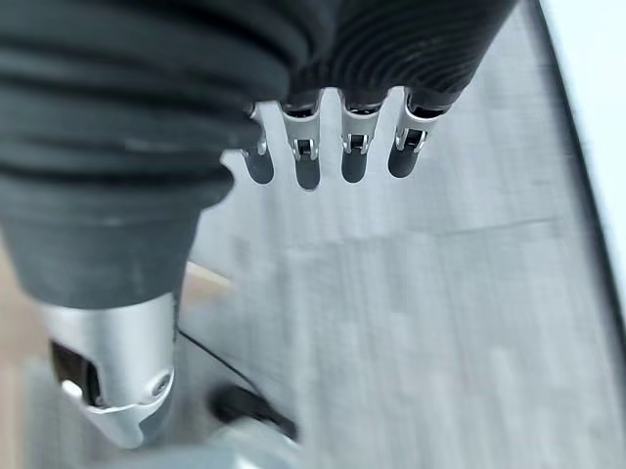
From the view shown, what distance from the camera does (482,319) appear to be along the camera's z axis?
610 mm

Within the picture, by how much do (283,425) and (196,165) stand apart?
1.934 ft

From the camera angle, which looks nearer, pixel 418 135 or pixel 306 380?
pixel 418 135

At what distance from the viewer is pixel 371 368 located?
22.80 inches

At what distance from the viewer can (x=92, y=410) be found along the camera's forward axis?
0.086 metres

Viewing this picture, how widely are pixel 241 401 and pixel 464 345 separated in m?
0.433

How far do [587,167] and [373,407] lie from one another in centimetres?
62.9

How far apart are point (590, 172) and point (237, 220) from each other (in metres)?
0.709

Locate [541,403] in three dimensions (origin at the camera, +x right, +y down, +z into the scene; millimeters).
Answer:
(462, 293, 585)

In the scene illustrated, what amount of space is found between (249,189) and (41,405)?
531 mm

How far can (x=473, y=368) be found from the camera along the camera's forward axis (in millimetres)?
592

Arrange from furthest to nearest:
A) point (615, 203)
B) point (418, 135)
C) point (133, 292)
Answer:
point (615, 203) → point (418, 135) → point (133, 292)

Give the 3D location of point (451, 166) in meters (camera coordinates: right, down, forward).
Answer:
(0.331, -0.180, 0.671)

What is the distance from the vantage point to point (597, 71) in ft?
1.746

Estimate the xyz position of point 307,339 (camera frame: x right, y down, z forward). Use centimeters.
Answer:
(1.7, 17.0, 58.1)

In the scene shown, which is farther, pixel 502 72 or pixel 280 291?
pixel 502 72

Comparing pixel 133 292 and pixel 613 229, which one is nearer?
pixel 133 292

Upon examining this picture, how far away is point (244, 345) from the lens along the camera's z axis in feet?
1.870

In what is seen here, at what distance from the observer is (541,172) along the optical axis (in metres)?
0.677

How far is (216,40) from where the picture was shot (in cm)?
4.6

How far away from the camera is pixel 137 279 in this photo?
0.061 meters

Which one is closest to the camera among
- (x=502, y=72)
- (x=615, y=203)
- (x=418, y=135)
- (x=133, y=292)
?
(x=133, y=292)

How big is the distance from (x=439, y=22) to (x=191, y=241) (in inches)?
2.76
